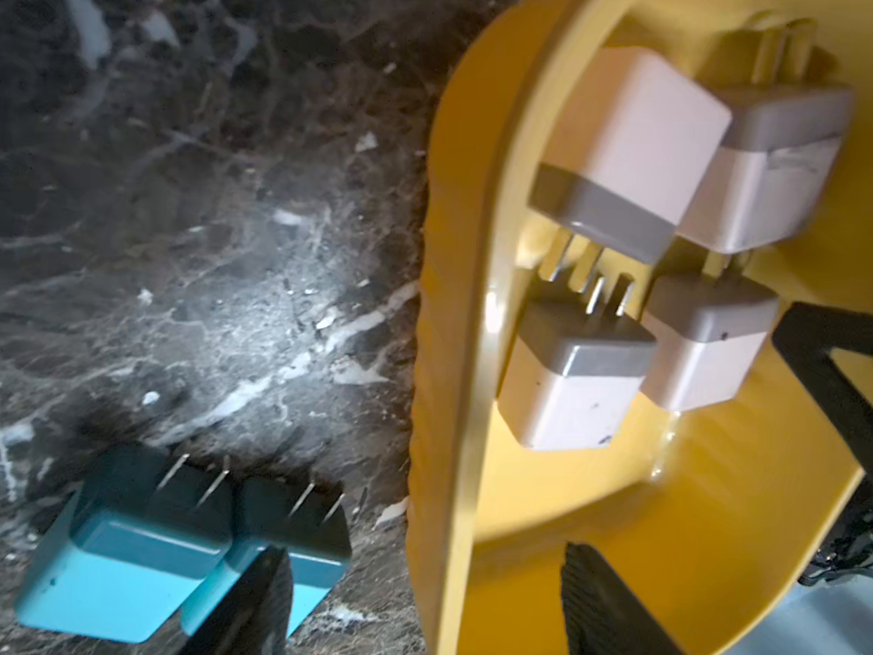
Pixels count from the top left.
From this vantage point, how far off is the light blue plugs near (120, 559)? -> 0.124 m.
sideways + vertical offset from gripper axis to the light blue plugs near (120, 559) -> Left 0.081 m and down 0.025 m.
